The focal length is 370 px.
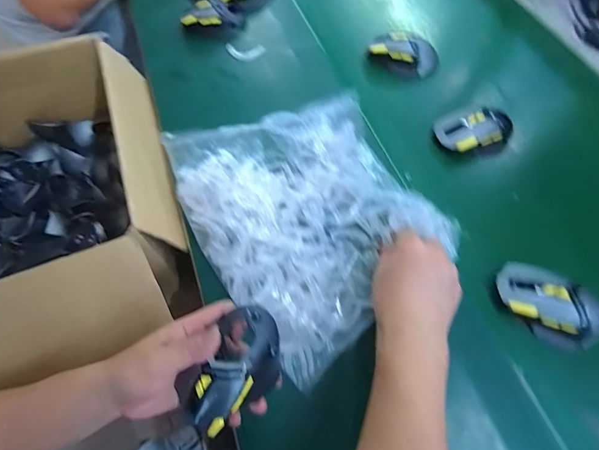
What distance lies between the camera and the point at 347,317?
425 mm

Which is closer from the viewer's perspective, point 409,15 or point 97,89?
point 97,89

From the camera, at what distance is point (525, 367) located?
0.46 meters

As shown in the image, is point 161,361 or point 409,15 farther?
point 409,15

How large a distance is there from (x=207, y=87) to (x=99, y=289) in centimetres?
36.8

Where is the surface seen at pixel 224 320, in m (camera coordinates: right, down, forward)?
(-0.069, 0.087, 0.340)

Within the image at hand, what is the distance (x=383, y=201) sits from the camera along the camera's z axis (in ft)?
1.59

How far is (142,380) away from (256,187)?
0.25 metres

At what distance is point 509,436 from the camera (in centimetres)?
40.1

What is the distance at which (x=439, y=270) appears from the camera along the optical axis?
1.210ft

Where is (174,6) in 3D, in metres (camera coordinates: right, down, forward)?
(-0.238, -0.417, 0.669)

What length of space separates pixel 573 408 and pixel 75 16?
102.4cm

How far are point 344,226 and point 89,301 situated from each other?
1.012 ft

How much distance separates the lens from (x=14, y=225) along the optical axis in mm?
534

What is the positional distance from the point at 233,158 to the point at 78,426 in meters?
0.33

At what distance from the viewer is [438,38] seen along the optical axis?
0.84 m

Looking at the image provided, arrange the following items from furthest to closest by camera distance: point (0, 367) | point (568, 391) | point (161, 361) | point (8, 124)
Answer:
point (8, 124)
point (568, 391)
point (0, 367)
point (161, 361)

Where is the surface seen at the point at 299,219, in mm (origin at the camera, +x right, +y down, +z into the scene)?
(-1, -8, 469)

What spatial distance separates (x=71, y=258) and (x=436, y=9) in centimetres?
89.6

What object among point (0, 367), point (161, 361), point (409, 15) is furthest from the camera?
point (409, 15)

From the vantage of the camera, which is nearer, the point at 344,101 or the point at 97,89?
the point at 344,101

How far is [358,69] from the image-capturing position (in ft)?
2.12

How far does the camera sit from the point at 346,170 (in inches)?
19.71
